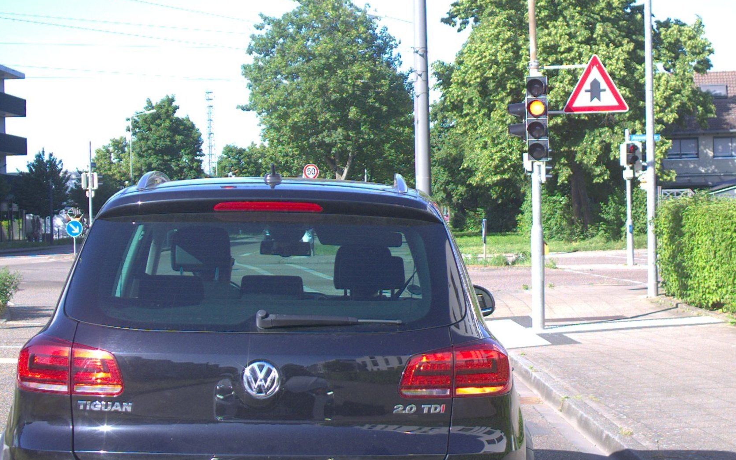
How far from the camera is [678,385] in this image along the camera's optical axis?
12.8 meters

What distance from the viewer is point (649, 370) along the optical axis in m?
14.0

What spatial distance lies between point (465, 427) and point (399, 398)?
0.25m

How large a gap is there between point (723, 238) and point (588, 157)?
31892 mm

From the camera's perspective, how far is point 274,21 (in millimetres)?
68416

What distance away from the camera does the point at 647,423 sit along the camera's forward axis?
415 inches

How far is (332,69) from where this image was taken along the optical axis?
6641cm

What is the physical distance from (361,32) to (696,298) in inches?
1814

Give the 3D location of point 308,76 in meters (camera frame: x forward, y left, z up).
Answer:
(67.30, 2.66, 6.76)

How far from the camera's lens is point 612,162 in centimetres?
4906

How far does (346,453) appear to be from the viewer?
4.67 metres

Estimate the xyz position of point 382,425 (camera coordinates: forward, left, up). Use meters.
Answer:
(4.75, -0.05, -0.61)

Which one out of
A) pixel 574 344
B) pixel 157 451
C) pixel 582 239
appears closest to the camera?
pixel 157 451

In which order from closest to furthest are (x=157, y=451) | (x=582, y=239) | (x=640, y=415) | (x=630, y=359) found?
(x=157, y=451) → (x=640, y=415) → (x=630, y=359) → (x=582, y=239)

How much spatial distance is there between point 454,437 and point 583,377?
8969mm

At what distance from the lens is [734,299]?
19954 millimetres

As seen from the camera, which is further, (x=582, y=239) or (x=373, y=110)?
(x=373, y=110)

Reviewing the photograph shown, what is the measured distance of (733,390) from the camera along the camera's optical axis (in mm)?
12252

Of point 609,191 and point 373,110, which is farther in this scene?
point 373,110

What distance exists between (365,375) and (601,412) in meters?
6.85

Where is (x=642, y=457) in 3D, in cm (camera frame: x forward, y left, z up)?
(923, -167, -137)

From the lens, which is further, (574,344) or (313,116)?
(313,116)

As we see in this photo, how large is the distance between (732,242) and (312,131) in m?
49.5
